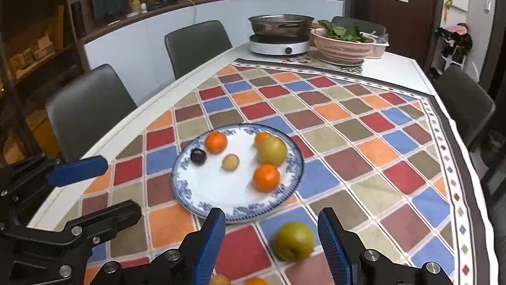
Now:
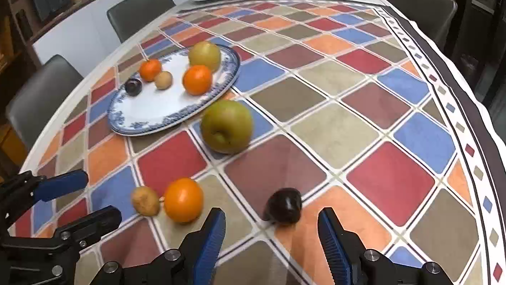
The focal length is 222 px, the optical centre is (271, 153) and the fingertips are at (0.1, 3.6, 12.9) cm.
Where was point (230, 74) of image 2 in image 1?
[295, 178]
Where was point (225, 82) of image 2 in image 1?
[291, 187]
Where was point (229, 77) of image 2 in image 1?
[294, 182]
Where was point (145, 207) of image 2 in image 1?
out of view
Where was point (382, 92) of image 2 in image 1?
[413, 216]
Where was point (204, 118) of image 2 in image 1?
[278, 233]
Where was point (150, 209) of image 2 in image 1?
out of view
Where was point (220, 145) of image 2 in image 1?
[287, 256]
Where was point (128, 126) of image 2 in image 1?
[196, 204]
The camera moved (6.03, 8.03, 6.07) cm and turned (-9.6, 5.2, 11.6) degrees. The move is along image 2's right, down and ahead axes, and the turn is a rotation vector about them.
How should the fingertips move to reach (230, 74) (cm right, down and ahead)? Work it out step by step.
Same point in image 1: (295, 178)
Lens distortion: too large to triangulate
Depth ≈ 27.4 cm
Right of the camera ≈ -5.3 cm
Down from the camera ≈ -10.4 cm
From the fingertips = (right, down, depth) − fingertips = (-5.3, -10.4, 27.4) − (0.1, 3.6, 12.9) = (-5.4, -14.0, 14.5) cm
Between the fingers? no
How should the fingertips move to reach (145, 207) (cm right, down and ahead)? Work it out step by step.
Same point in image 1: out of view, so can't triangulate
Depth ≈ 15.9 cm
Right of the camera ≈ -10.4 cm
Down from the camera ≈ 4.5 cm
From the fingertips = (right, down, depth) − fingertips = (-10.4, 4.5, 15.9) − (0.1, 3.6, 12.9) = (-10.5, 0.9, 3.0) cm
Between the fingers? no
